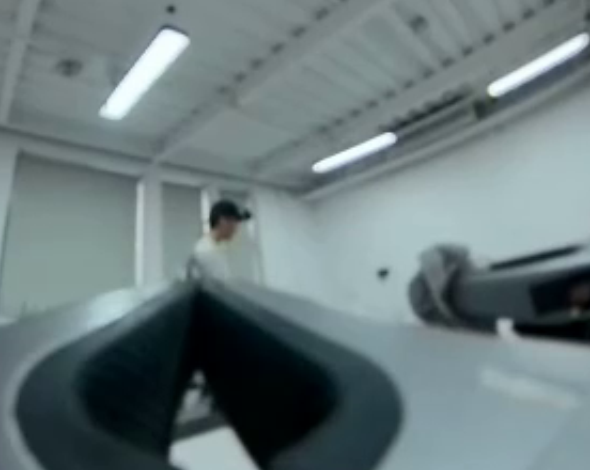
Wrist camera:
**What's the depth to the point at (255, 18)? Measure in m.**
About 1.918 m.

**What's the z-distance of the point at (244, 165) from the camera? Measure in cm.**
Its depth is about 476.3 cm.

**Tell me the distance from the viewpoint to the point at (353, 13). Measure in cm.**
Roughly 189.0 cm.

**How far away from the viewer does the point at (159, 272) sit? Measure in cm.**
The depth is 365.6 cm.

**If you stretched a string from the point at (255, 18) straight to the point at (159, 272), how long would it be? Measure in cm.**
About 297.9 cm apart.

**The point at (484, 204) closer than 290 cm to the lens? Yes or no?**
No

